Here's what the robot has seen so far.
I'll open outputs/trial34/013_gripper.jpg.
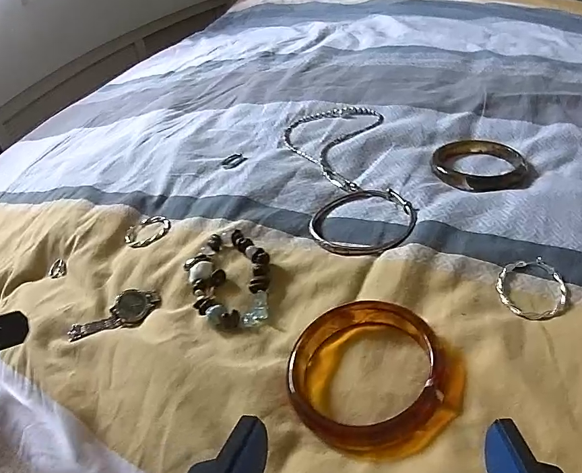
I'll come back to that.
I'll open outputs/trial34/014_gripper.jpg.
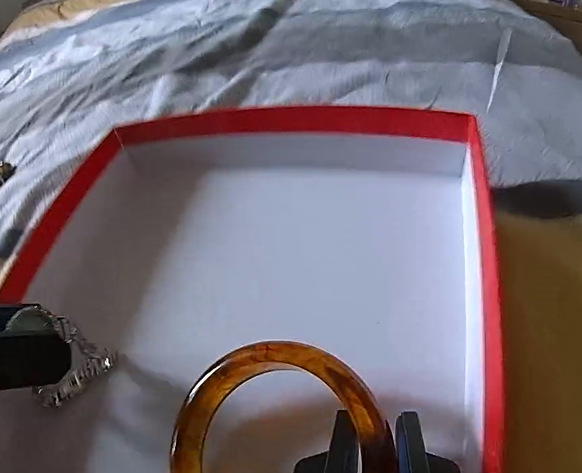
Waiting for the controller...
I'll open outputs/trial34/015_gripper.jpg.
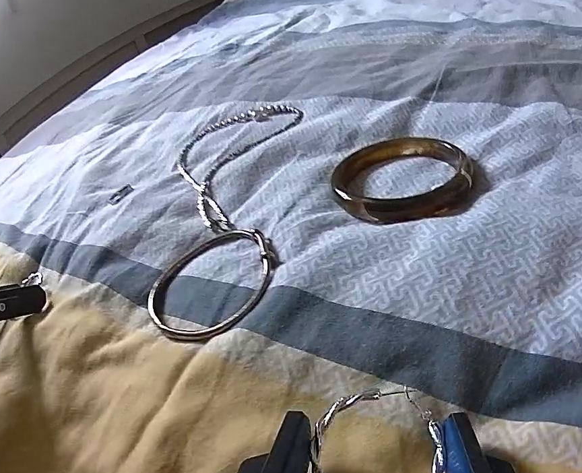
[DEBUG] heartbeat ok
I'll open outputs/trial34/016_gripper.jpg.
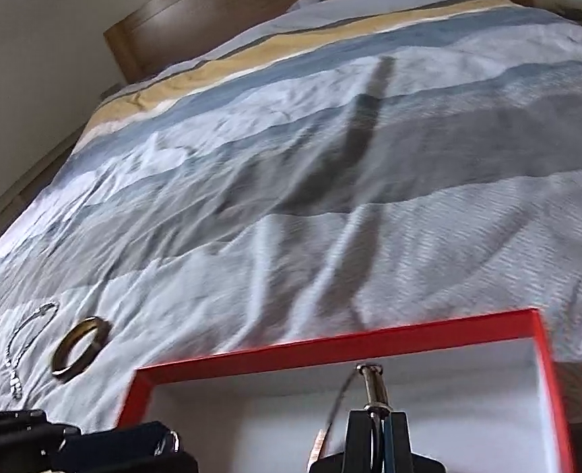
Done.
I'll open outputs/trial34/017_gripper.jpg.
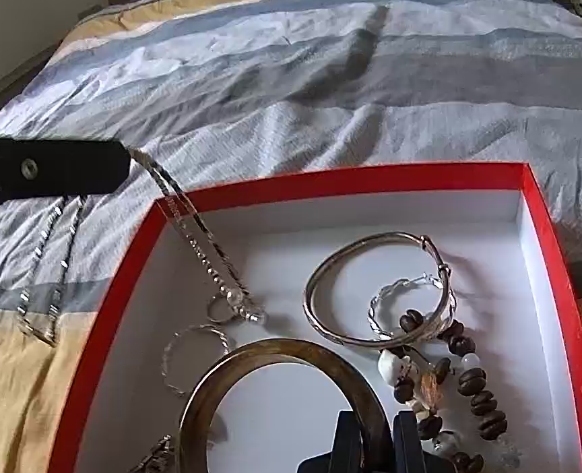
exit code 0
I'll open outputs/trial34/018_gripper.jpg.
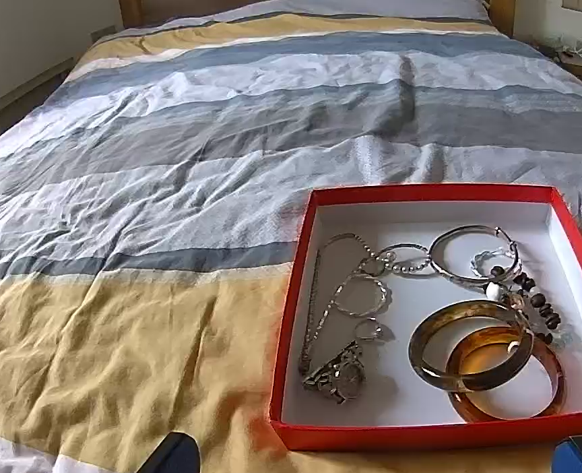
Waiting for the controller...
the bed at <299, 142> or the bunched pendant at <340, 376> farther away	The bed
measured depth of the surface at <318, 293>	299 mm
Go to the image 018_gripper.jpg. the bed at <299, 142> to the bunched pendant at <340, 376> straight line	333 mm
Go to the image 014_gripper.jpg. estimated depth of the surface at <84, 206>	216 mm
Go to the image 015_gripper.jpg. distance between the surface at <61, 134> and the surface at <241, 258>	618 mm
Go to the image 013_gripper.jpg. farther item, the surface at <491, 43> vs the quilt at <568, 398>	The surface at <491, 43>
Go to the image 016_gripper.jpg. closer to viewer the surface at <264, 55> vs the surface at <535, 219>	The surface at <535, 219>
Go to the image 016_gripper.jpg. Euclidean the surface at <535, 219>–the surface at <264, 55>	1217 mm
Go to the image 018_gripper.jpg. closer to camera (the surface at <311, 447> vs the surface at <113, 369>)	The surface at <311, 447>
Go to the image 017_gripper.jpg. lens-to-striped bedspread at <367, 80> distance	381 mm
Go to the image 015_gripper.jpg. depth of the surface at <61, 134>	640 mm
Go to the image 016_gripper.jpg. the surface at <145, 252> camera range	417 mm
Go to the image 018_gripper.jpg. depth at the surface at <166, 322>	300 mm
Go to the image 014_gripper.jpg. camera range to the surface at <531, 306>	140 mm
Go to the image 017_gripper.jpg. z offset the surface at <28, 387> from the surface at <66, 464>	64 mm
